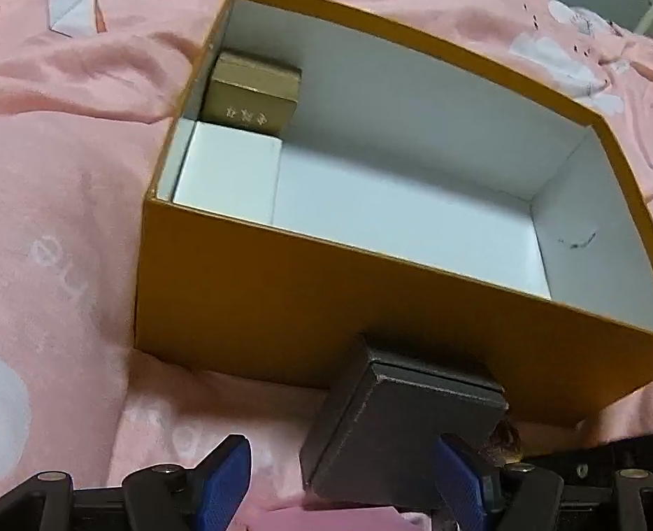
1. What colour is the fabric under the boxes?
The fabric is mostly pink.
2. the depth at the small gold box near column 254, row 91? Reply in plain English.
The small gold box near column 254, row 91 sits 32.4 centimetres from the camera.
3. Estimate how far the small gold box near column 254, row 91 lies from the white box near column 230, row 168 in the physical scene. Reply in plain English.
Between the white box near column 230, row 168 and the small gold box near column 254, row 91, the distance is 5.5 centimetres.
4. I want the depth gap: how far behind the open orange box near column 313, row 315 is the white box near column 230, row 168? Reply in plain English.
In this image, the white box near column 230, row 168 is behind the open orange box near column 313, row 315 by roughly 9.7 centimetres.
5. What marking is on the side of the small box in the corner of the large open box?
It has a short row of small, light-coloured symbols or characters.
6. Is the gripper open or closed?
The gripper is open, with its two fingers apart.
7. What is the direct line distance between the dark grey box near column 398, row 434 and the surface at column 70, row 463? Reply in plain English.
The straight-line distance between the dark grey box near column 398, row 434 and the surface at column 70, row 463 is 13.5 centimetres.
